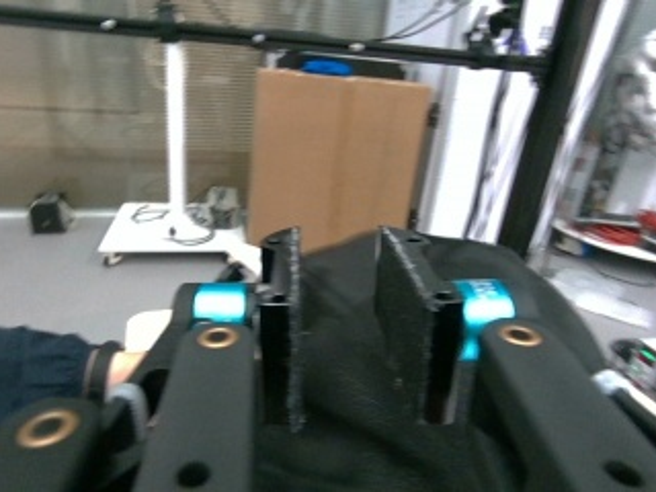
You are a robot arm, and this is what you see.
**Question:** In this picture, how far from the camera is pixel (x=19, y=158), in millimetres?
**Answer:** 1938

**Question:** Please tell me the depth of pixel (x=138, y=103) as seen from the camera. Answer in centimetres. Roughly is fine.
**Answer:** 200

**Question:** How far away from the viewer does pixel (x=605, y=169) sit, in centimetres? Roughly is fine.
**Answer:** 276

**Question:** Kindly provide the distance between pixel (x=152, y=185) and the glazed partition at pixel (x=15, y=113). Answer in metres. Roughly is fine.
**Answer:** 0.66

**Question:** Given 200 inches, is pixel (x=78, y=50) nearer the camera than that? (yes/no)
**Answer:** yes

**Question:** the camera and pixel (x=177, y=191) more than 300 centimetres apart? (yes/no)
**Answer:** no

